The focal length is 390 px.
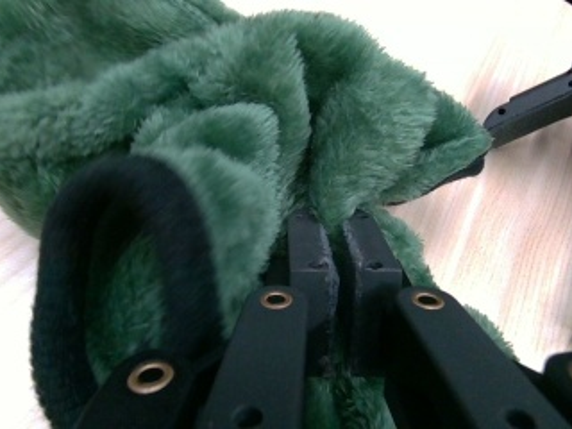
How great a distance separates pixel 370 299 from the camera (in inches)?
3.11

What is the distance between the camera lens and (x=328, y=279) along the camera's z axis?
80 mm

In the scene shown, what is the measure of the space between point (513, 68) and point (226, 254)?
0.22 m

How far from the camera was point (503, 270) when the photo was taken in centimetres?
15.8

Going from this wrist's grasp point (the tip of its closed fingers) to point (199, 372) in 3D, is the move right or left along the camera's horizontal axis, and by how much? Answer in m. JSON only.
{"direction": "left", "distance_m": 0.025}

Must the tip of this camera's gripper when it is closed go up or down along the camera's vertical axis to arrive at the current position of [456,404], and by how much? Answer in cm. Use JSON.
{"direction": "down", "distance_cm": 1.7}

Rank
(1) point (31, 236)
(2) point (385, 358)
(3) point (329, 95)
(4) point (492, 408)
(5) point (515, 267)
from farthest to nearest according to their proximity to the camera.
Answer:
(5) point (515, 267)
(1) point (31, 236)
(3) point (329, 95)
(2) point (385, 358)
(4) point (492, 408)

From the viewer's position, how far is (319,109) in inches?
4.01

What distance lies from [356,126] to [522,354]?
0.11 meters

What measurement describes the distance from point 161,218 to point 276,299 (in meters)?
0.03

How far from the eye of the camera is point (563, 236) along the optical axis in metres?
0.17

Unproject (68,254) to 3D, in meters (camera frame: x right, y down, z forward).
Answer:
(-0.045, 0.008, 0.082)

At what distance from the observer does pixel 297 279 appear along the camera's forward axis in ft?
0.26

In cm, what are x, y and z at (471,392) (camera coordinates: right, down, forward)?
(2.4, 2.3, 5.0)

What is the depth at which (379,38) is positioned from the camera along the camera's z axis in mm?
206

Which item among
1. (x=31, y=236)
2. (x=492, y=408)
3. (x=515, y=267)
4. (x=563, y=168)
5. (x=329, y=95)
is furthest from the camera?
(x=563, y=168)

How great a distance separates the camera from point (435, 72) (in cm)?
20.4

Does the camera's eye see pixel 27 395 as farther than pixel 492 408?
Yes

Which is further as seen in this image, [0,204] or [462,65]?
[462,65]

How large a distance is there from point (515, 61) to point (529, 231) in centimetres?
11.5

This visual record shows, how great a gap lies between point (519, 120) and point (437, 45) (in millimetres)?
76

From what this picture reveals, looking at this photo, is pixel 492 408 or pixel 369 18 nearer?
pixel 492 408

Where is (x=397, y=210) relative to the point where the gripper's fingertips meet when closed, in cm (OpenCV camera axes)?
(3.4, -0.9, 4.6)

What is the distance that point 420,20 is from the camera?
221mm

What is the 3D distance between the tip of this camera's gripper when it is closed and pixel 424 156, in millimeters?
42

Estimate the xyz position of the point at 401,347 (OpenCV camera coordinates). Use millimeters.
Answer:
(21, 24, 69)

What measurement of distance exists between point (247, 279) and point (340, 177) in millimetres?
36
